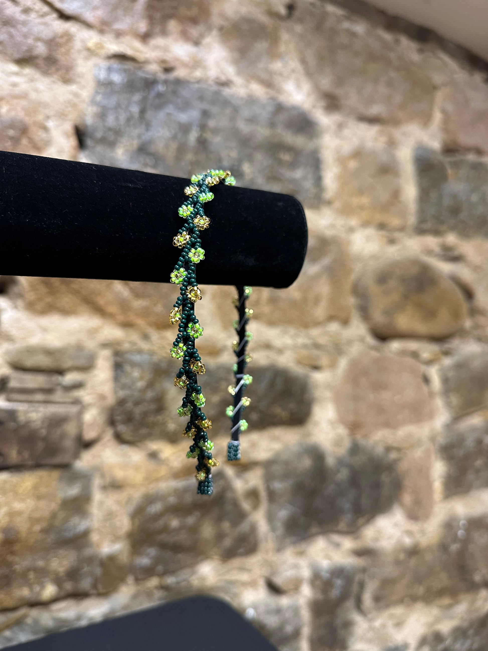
Prompt: How much distance lies between the surface at (95, 327) and the surface at (97, 364), point to point?
Response: 25mm

Prompt: How far does the green beaded headband located at (195, 331) lie from the point of view of this shot?
Response: 344mm

Prompt: The surface at (165, 198) is how far from the camera?
Response: 332mm

Prompt: Give me the range from the camera to the surface at (95, 327).
Response: 476mm

Prompt: So how far away from us is the surface at (68, 103) in this picture?
Response: 463mm

